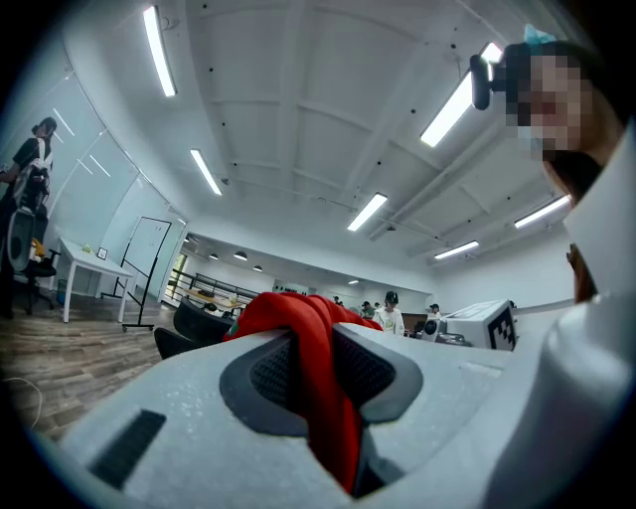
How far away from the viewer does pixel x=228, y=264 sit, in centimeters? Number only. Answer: 578.7
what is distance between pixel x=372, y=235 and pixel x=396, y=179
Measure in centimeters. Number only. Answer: 199.6
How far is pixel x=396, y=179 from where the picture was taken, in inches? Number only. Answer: 105.1
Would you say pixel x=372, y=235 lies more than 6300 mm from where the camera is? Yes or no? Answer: No.
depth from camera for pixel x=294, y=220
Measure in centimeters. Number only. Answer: 442.6
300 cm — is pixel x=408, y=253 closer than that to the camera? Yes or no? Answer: No.
